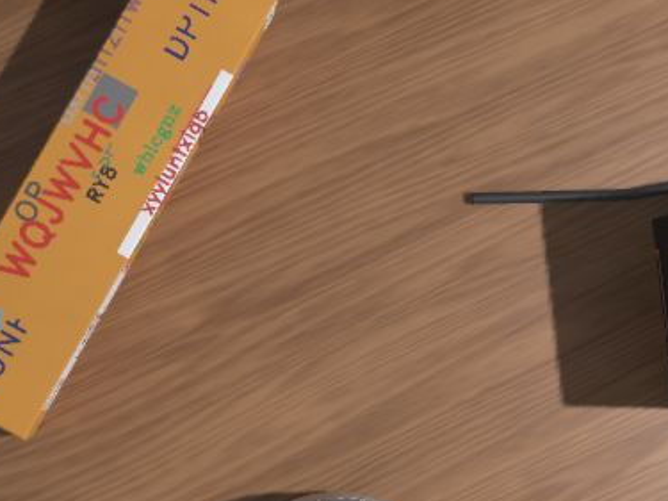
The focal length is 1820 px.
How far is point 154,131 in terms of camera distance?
662mm

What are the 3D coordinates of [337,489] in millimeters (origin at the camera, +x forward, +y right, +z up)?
(698, 1, -91)

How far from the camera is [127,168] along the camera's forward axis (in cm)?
66.0

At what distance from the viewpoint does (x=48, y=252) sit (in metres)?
0.657

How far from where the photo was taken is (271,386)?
2.289 ft

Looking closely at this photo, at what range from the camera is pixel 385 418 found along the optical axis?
0.700 m

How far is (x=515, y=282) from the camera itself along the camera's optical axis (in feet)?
2.319

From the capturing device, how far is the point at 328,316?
701mm

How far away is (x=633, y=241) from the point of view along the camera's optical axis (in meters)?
0.711

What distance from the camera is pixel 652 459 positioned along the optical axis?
27.85 inches
